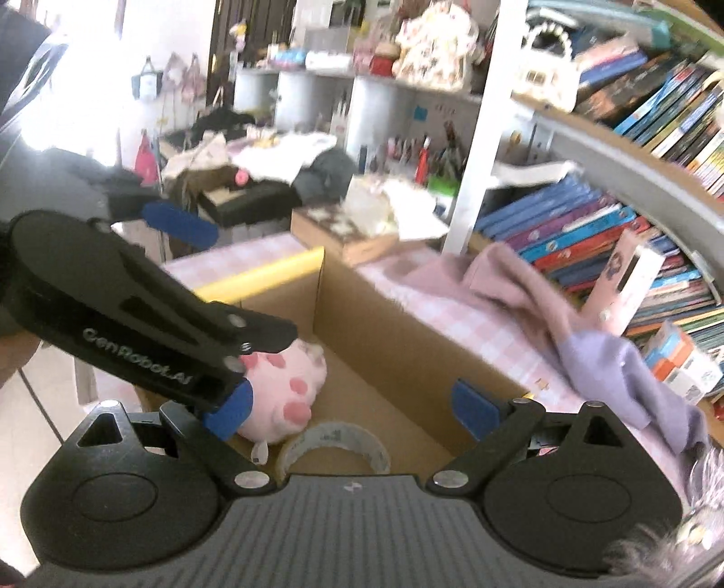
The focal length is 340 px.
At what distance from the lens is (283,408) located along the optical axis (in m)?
0.244

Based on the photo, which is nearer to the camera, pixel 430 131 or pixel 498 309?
pixel 498 309

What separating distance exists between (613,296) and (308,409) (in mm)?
448

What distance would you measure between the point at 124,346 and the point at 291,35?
5.354ft

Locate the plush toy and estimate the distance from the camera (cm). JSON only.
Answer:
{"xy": [290, 389], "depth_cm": 25.7}

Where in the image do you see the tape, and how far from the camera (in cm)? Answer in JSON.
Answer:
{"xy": [335, 441], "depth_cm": 27.8}

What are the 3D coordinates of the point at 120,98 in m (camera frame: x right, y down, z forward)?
(-1.605, -1.410, 1.601)

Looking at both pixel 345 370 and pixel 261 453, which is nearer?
pixel 261 453

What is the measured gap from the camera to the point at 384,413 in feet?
1.063

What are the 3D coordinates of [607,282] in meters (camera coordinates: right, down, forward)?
(0.381, -0.028, 0.395)

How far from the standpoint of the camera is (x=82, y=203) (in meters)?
0.100

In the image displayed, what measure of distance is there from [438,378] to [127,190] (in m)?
0.260

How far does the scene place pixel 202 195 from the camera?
0.692m

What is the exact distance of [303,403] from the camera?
10.06 inches

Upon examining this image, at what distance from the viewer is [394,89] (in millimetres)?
784

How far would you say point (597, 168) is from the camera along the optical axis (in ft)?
1.737

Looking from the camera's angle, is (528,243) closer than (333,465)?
No

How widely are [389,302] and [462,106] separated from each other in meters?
0.745

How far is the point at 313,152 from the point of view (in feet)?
2.254
